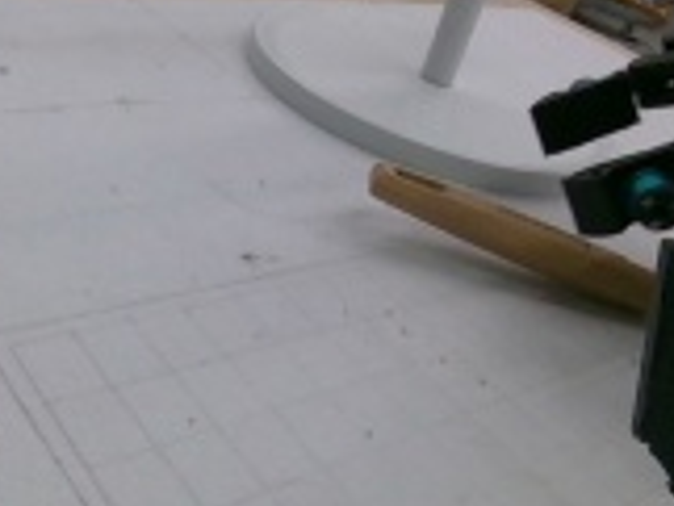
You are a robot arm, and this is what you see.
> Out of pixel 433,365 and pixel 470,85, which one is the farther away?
pixel 470,85
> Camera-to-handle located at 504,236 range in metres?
about 0.358 m
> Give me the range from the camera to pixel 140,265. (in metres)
about 0.296 m
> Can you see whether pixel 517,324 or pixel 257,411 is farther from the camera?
pixel 517,324
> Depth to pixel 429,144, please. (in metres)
about 0.426 m
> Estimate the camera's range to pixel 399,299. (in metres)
about 0.330 m
